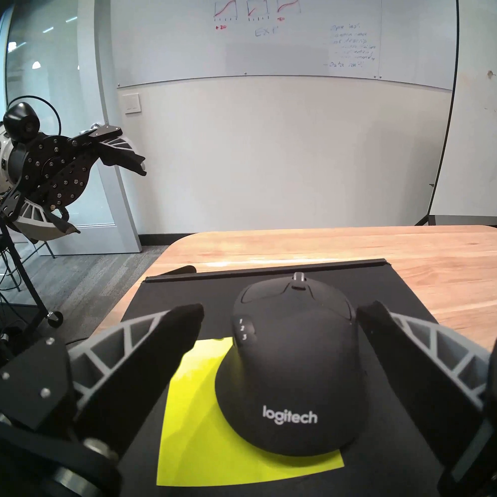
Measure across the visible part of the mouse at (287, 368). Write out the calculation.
Actual span ≈ 7.4 cm
Edges: (276, 279), (299, 456)
Apparent span = sqrt((299 - 276)^2 + (456 - 279)^2) = 178 px
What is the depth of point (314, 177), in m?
1.802
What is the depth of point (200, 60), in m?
1.400
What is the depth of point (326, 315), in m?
0.101
